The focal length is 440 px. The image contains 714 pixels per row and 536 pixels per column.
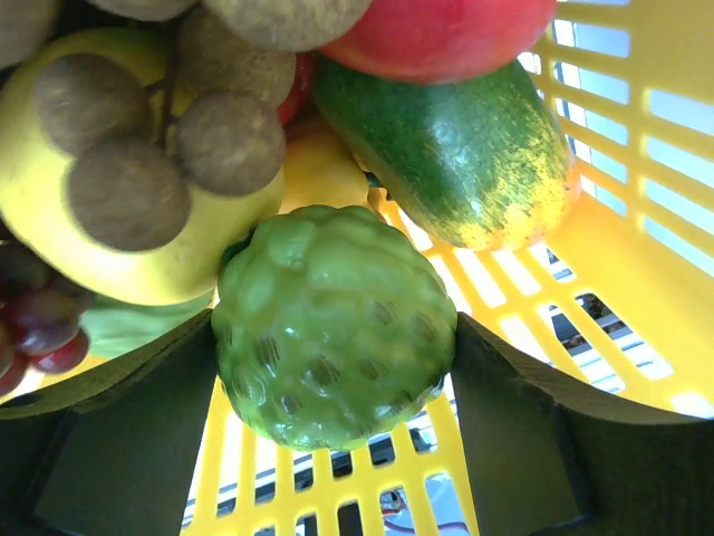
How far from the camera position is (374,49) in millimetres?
98

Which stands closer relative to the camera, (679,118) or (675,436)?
(675,436)

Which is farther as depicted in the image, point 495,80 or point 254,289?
point 495,80

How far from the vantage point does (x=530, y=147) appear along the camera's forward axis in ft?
0.483

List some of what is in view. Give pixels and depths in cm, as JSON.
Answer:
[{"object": "green ball", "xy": [335, 323], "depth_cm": 10.1}]

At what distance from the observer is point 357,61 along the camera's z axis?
0.107 meters

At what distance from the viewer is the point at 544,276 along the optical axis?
184mm

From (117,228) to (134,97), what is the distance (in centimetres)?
2.6

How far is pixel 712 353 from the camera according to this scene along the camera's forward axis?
135mm

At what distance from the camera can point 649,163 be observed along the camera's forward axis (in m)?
0.143

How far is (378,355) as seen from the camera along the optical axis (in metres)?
0.103

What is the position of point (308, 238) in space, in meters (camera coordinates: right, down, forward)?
(-0.011, -0.007, 0.109)

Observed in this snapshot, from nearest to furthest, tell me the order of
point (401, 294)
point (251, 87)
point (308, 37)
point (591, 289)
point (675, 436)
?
point (675, 436)
point (308, 37)
point (251, 87)
point (401, 294)
point (591, 289)

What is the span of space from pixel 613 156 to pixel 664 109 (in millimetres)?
29

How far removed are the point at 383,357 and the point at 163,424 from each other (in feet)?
0.164

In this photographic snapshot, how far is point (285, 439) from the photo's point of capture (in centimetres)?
10.5

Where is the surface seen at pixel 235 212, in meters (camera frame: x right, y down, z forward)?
(-0.031, -0.014, 0.114)

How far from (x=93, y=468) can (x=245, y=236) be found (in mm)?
78
